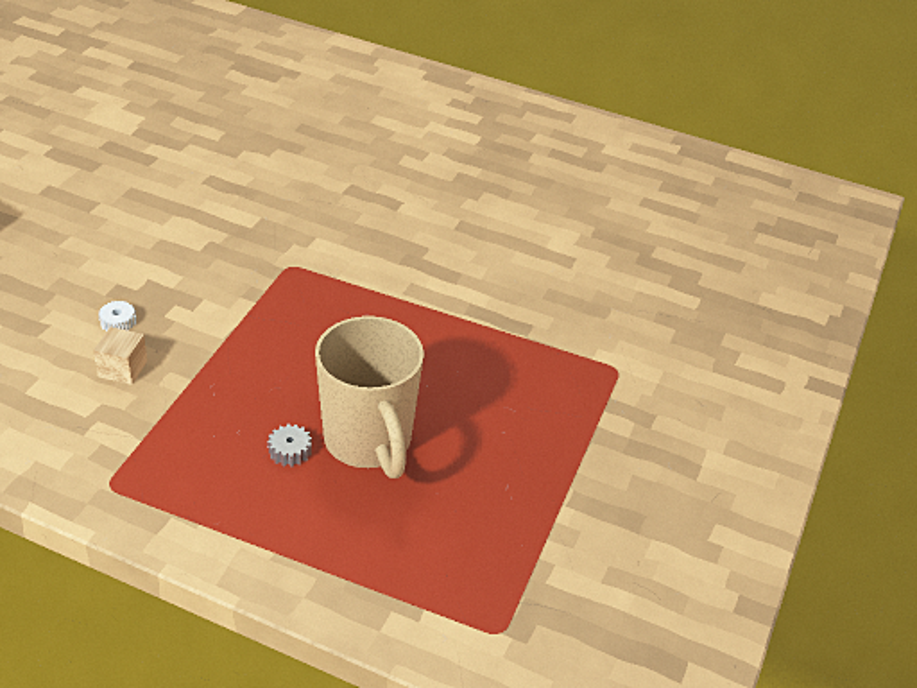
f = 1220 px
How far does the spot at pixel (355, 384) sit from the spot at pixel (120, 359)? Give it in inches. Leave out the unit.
7

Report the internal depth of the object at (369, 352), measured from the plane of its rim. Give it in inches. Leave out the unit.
3

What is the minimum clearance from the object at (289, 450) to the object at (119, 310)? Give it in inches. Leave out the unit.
7

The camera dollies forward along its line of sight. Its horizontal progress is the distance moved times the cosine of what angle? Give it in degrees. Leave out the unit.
43

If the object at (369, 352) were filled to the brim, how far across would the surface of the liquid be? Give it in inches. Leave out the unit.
3

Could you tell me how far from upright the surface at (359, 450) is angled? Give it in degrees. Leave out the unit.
4

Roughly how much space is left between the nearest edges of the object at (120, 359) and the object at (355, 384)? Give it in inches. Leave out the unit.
6

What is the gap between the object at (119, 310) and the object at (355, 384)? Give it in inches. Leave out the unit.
8

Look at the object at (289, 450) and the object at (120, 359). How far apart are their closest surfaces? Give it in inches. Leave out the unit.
5

